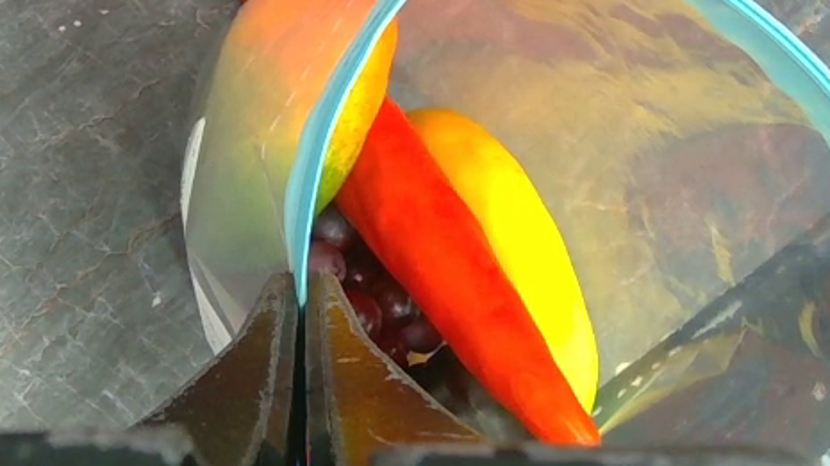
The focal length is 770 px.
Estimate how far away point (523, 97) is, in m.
0.237
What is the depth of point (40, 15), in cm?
35.0
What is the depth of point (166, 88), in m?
0.366
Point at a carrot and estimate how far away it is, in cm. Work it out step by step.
Location: (413, 220)
Edge pixels: (426, 316), (499, 267)
Size in the image = sqrt((499 - 426)^2 + (316 - 267)^2) = 88 px
Real size: about 2.6 cm
Distance from the camera = focal length * real size / size in the image = 770 * 2.6 / 88 = 22.8 cm
